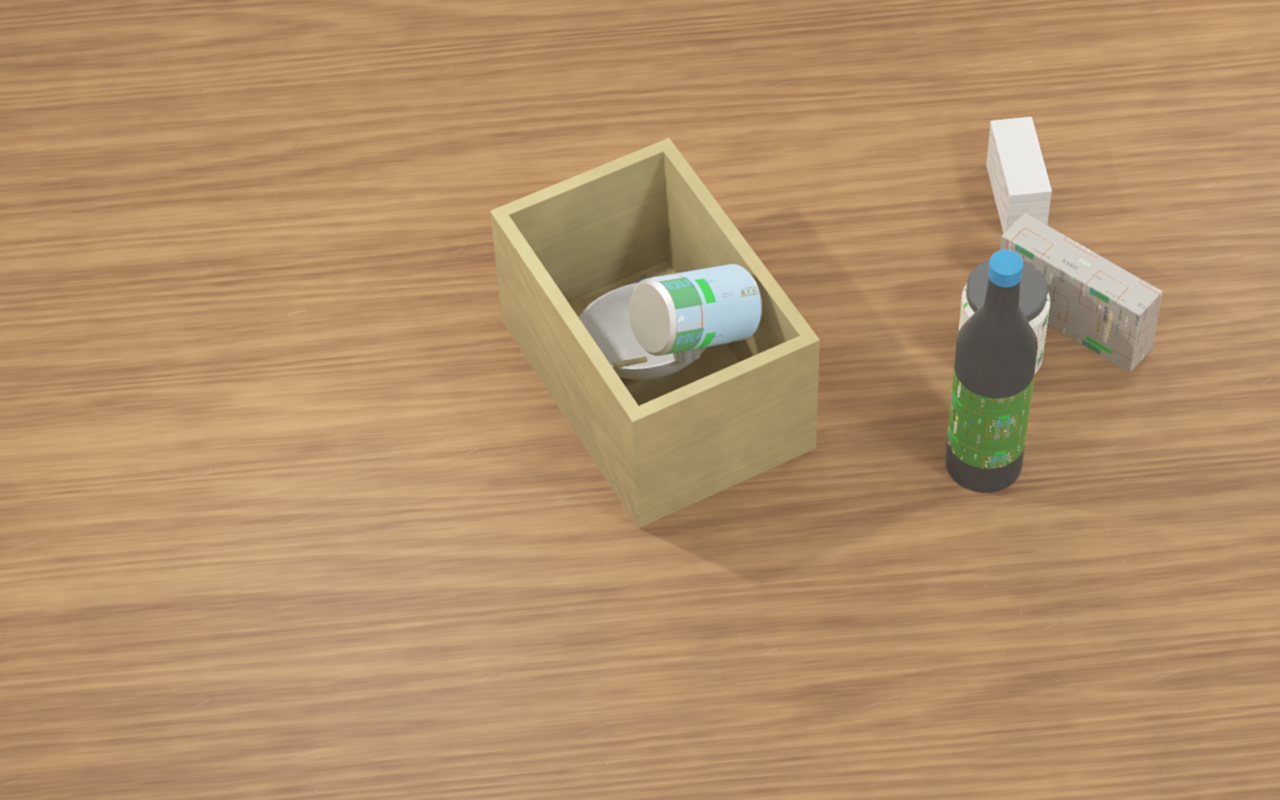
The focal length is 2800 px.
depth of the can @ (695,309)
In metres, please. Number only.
2.63
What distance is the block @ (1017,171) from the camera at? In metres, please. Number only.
2.91
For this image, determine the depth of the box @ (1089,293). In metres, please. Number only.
2.79
